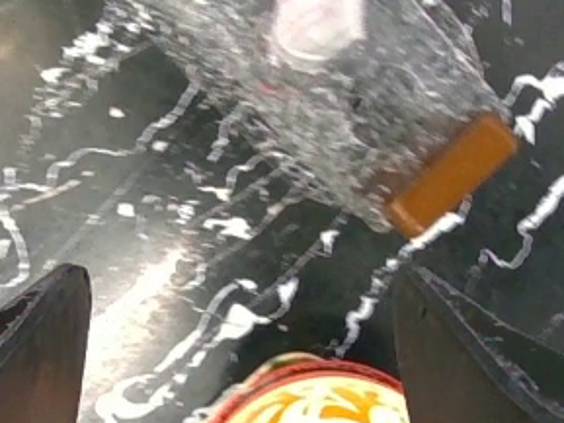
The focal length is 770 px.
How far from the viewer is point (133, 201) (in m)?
0.382

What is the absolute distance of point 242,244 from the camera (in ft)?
1.273

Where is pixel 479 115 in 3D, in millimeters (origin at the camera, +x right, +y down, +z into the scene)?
(80, -39, 314)

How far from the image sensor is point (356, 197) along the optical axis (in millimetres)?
319

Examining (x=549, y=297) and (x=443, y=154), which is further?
(x=549, y=297)

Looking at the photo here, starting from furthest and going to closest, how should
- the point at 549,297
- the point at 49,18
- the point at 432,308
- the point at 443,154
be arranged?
the point at 549,297 → the point at 49,18 → the point at 443,154 → the point at 432,308

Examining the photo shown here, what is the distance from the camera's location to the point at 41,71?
37.3cm

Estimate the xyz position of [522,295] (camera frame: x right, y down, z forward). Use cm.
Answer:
(12.4, 4.3, 40.1)

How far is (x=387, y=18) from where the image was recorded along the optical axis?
311 mm

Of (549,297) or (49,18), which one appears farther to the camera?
(549,297)

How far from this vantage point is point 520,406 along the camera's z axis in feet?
0.271

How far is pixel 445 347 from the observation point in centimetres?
11.0

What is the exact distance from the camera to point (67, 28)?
0.372 meters

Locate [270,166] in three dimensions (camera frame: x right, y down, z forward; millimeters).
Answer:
(-6, -23, 385)

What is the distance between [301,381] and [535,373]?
0.235 meters

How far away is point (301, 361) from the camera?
377 mm

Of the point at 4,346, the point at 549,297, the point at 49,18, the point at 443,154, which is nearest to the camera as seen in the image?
the point at 4,346

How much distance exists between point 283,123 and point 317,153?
1.8 centimetres

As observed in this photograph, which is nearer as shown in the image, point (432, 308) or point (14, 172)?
point (432, 308)

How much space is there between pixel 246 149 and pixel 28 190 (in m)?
0.111

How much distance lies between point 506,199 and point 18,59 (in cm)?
25.6

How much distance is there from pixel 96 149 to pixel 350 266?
0.141 metres

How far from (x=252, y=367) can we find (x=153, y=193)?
10.2 centimetres
